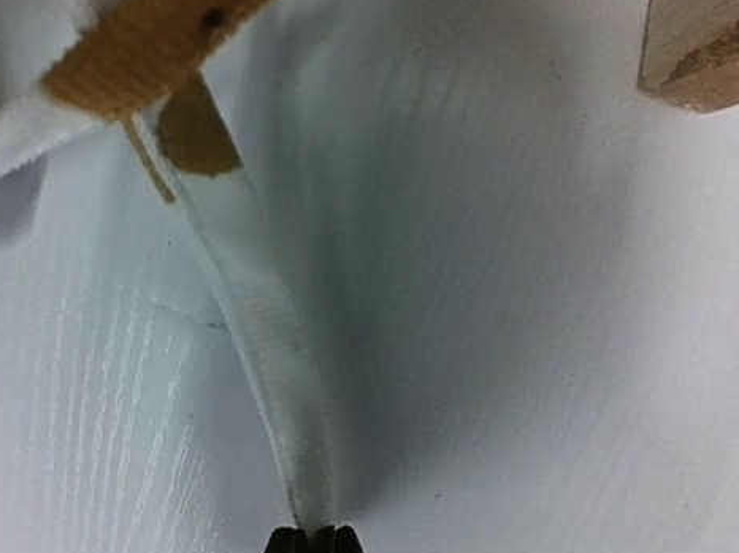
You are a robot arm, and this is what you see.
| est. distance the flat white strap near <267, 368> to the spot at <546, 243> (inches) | 2.2 |
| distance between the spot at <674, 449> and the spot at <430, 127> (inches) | 3.1 |
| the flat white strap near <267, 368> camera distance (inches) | 3.8 |
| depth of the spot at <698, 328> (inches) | 3.7 |
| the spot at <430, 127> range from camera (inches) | 3.6 |
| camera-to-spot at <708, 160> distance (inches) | 3.6 |
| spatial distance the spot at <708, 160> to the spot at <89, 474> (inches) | 5.6 |
